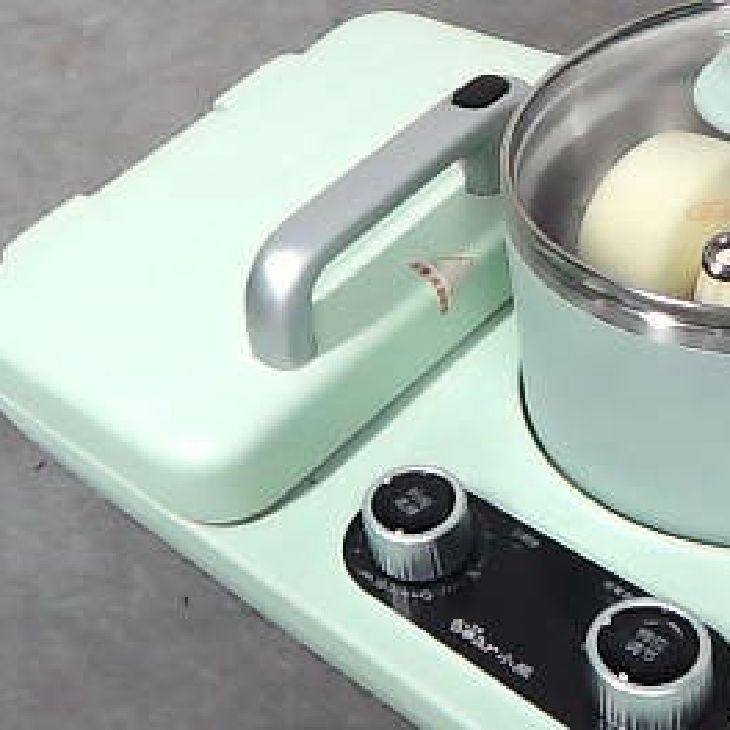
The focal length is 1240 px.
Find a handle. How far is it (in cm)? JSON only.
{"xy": [460, 128], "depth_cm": 42.8}
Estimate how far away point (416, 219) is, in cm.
43.5
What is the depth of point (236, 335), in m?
0.435
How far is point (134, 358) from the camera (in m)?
0.441
